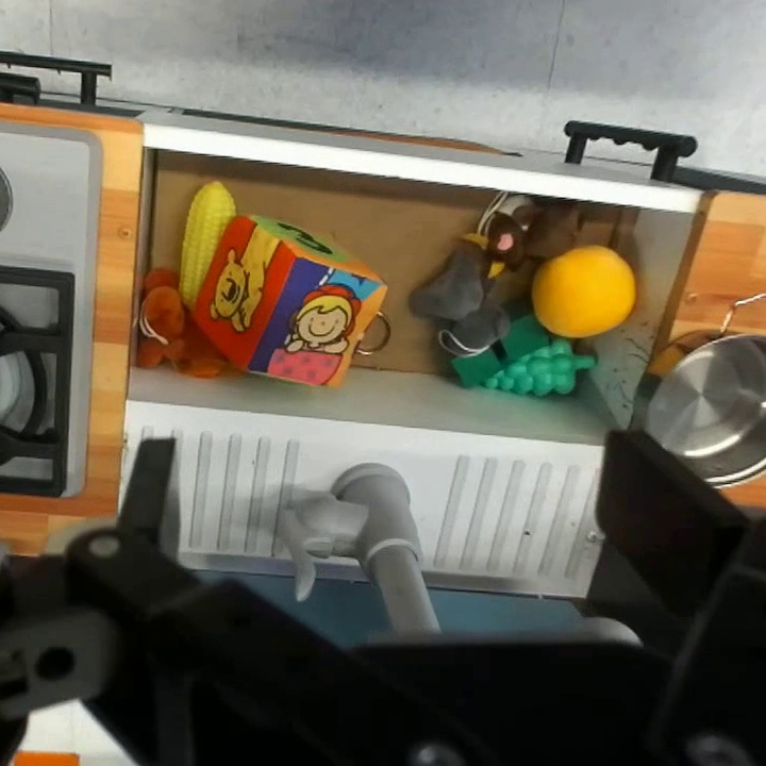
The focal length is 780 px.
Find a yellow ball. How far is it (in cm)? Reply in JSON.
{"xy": [582, 289], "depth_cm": 49.7}
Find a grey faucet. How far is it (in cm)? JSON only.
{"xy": [375, 485], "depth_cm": 50.2}
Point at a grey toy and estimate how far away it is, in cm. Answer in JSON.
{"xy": [449, 289], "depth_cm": 53.0}
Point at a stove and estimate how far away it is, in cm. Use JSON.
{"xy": [46, 212], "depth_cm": 42.4}
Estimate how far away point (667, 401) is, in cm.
48.0
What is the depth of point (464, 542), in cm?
52.9
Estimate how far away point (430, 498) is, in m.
0.519
